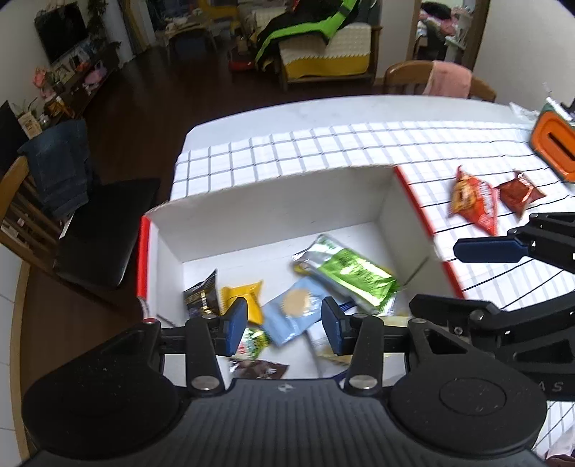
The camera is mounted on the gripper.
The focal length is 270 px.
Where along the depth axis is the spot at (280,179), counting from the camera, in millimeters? It's about 263 mm away.
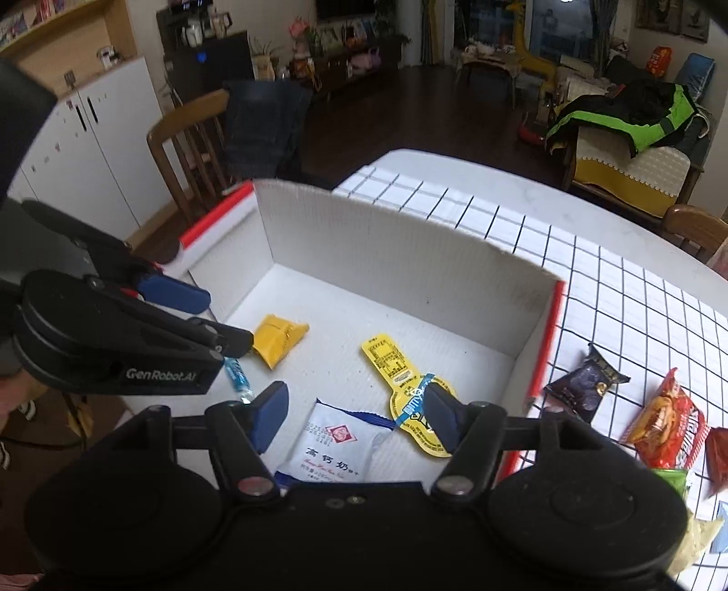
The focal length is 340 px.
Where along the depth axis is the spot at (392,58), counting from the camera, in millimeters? It's about 3167 mm away.
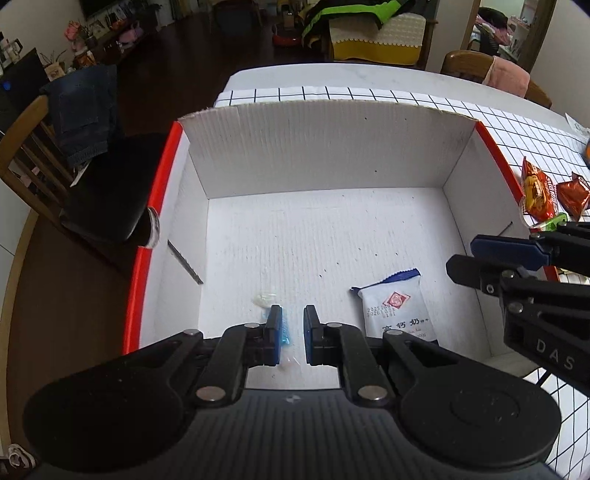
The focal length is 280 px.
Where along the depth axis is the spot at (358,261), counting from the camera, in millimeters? It's about 250 mm away.
